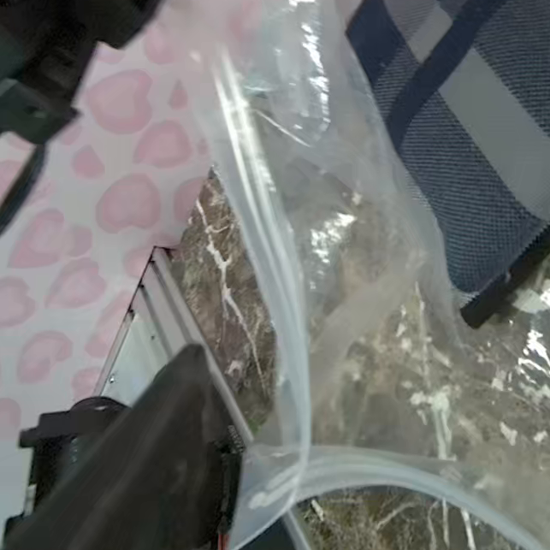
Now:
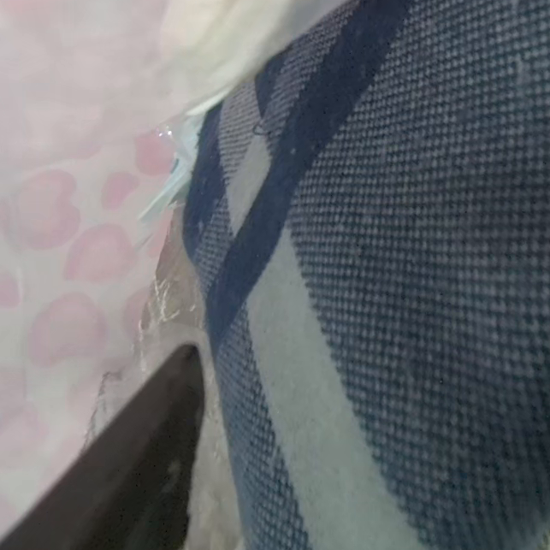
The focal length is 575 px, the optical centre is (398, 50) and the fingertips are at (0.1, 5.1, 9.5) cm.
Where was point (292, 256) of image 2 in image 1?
[480, 61]
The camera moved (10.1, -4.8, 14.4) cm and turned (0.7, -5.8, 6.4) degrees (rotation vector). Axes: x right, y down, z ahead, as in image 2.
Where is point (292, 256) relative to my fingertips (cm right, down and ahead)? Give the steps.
Same point in image 1: (480, 61)
Lens distortion: small
With the camera's turn undone = (480, 61) rotated by (-0.7, 5.8, -6.4) degrees = (542, 56)
Parallax in x = 542 - 292 = 250 px
Pixels from centre = 542 - 398 = 144 px
Depth = (focal length * move right - pixels from centre * move ahead) / parallax = (575 * 10.1 - 144 * 14.4) / 250 = (5807.5 - 2073.6) / 250 = 3733.9 / 250 = 14.9 cm
Right of the camera ~ -2.8 cm
Down from the camera ~ 5.0 cm
From the fingertips = (right, down, depth) - fingertips = (-2.8, 5.0, 14.9) - (0.1, 5.1, 9.5) = (-2.9, -0.1, 5.4) cm
Would closing now pinch that exact spot? no
